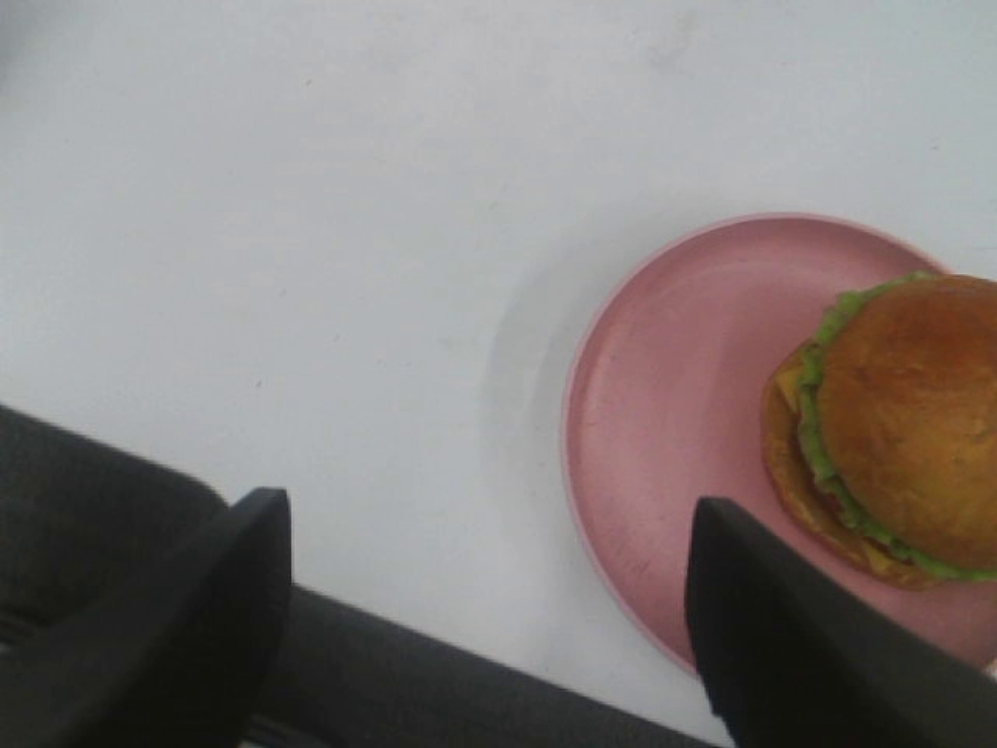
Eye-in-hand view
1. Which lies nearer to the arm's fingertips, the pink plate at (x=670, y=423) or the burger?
the burger
